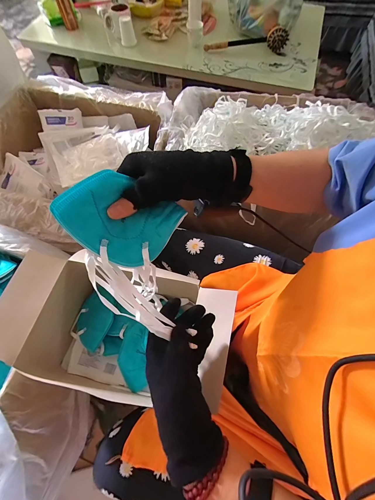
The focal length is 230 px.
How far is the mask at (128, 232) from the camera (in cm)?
25.4
